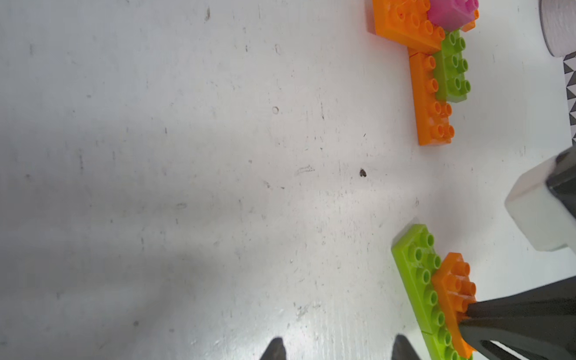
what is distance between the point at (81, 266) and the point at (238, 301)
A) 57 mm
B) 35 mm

A

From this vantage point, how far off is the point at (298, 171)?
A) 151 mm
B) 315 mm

A

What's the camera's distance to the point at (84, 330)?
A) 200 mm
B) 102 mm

B

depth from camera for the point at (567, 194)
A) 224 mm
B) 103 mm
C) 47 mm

B

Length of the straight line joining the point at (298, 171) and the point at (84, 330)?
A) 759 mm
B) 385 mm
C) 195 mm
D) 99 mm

D

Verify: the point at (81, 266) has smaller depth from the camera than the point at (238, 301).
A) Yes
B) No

A

